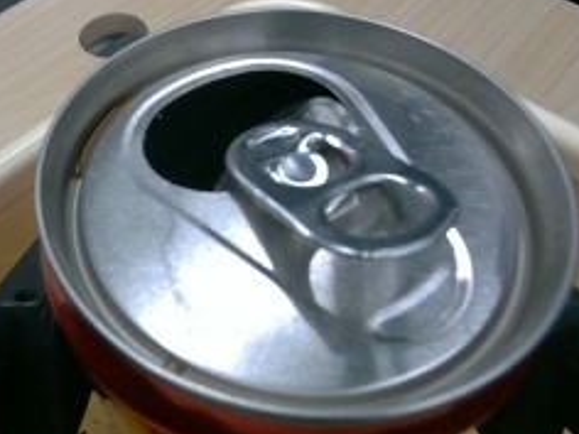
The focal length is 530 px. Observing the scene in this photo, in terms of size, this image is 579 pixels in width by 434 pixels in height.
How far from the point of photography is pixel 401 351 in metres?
0.07

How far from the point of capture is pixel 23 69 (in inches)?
13.40

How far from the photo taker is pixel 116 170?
0.08 meters

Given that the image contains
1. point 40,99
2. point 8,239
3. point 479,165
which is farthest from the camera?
point 40,99

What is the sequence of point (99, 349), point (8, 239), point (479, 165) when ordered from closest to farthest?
point (99, 349) → point (479, 165) → point (8, 239)

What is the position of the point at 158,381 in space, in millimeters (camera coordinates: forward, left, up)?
(60, 15, -19)

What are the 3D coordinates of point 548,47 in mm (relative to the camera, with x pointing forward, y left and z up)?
(393, -178, 118)

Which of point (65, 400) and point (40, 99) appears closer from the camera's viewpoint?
point (65, 400)

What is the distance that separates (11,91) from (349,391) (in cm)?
34.0

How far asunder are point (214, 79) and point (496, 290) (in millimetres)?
59

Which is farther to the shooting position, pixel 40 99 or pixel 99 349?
pixel 40 99

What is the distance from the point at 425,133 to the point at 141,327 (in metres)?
0.06

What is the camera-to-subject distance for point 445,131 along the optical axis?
97 mm

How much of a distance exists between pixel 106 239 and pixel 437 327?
48 millimetres

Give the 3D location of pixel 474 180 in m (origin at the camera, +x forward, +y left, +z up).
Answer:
(0.092, -0.030, 0.006)

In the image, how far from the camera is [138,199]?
79 millimetres

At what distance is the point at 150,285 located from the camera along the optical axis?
0.07 meters

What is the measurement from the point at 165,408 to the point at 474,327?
0.04m

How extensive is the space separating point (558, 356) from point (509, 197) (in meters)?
0.03

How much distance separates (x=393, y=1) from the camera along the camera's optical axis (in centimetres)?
40.6

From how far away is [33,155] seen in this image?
0.12 meters

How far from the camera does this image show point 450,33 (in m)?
0.39

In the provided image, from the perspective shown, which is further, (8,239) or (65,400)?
(8,239)
